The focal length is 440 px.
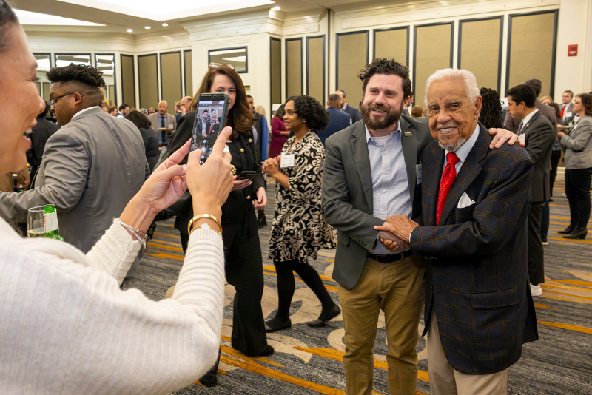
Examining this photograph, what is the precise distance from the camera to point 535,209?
367 centimetres

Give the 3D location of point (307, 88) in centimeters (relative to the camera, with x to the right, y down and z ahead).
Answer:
(33, -316, 1270)

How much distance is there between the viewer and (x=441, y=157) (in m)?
1.83

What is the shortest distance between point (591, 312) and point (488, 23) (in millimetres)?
8752

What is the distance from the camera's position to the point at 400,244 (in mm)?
1853

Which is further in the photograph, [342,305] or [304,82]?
[304,82]

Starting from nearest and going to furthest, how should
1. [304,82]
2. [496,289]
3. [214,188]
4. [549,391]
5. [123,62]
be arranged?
[214,188]
[496,289]
[549,391]
[304,82]
[123,62]

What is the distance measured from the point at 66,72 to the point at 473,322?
2.32 m

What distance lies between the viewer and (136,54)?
16.1 meters

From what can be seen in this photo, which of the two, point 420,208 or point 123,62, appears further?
point 123,62

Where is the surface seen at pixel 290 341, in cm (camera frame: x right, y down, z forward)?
(-4, 99, 302)

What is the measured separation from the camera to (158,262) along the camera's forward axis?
4617 millimetres

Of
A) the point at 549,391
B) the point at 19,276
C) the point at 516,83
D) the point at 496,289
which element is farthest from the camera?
the point at 516,83

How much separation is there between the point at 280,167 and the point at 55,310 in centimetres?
287

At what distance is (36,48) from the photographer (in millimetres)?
15362

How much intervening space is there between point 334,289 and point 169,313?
3.36 metres

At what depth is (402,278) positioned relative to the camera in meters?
2.00

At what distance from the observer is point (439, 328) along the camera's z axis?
5.53 feet

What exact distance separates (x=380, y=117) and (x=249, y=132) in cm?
92

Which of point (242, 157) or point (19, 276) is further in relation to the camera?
point (242, 157)

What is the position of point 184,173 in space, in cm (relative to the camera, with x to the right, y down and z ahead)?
(-30, -6, 117)

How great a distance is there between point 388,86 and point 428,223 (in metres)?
0.68

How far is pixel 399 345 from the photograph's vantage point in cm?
201
